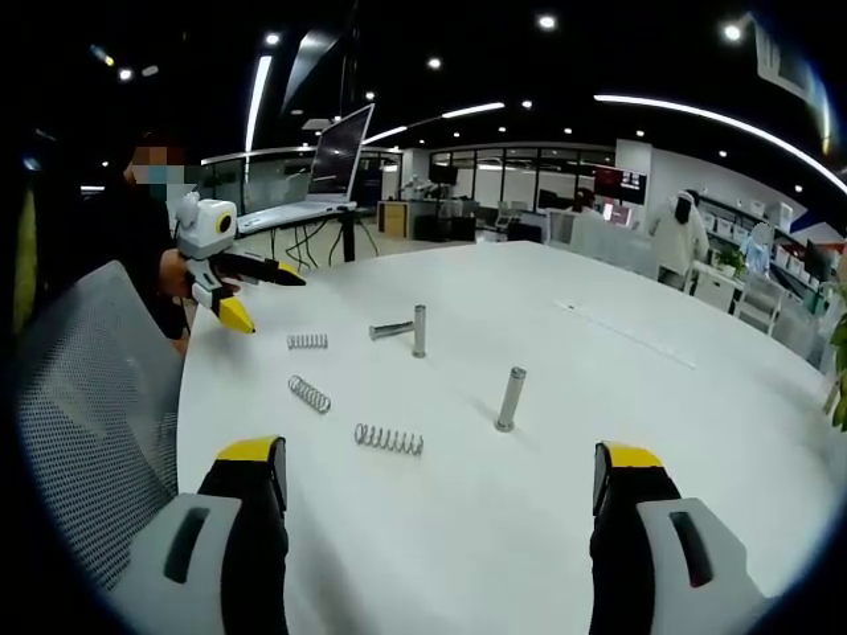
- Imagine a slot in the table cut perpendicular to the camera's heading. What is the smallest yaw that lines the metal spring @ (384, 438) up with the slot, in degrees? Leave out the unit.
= 11
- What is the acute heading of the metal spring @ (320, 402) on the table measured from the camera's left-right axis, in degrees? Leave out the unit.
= 34
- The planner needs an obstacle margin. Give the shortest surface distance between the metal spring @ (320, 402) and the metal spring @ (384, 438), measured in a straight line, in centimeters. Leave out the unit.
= 3.8
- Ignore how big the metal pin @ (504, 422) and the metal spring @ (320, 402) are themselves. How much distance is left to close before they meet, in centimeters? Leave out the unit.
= 14.4
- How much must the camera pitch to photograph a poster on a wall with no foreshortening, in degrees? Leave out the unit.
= 25
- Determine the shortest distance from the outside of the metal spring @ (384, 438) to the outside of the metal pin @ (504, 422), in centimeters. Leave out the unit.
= 6.4
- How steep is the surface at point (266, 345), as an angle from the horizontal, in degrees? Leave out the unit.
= 0
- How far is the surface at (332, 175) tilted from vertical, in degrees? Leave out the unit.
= 13
